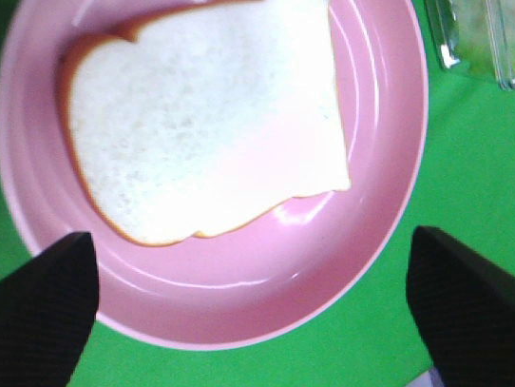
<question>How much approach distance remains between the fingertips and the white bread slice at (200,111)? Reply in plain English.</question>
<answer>Ignoring sideways offset, the white bread slice at (200,111) is ahead of the fingertips along the approach axis by 0.088m.</answer>
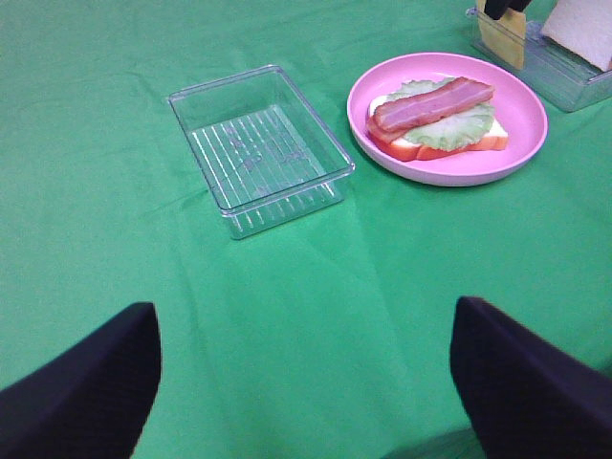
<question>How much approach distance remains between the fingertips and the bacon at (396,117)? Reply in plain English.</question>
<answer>Ignoring sideways offset, the bacon at (396,117) is ahead of the fingertips along the approach axis by 0.402m.</answer>
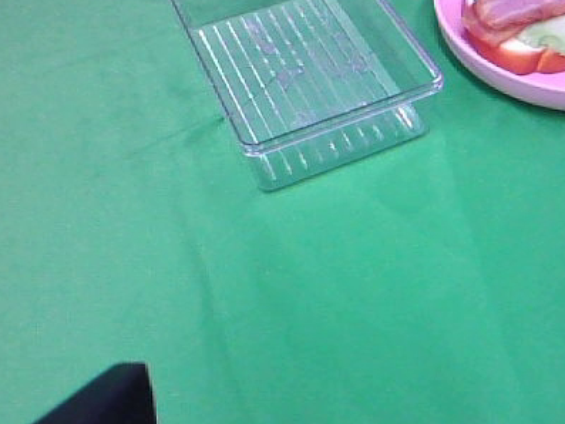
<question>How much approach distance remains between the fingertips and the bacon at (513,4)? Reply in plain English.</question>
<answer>Ignoring sideways offset, the bacon at (513,4) is ahead of the fingertips along the approach axis by 0.413m.</answer>
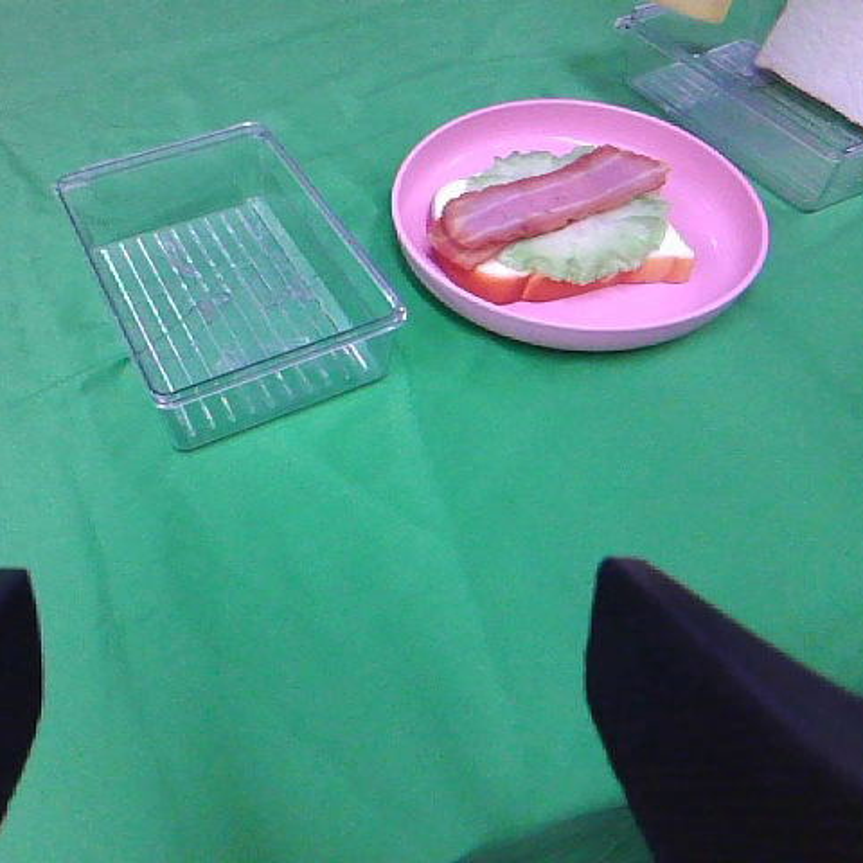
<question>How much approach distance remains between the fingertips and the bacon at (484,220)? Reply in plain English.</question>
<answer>Ignoring sideways offset, the bacon at (484,220) is ahead of the fingertips along the approach axis by 0.400m.</answer>
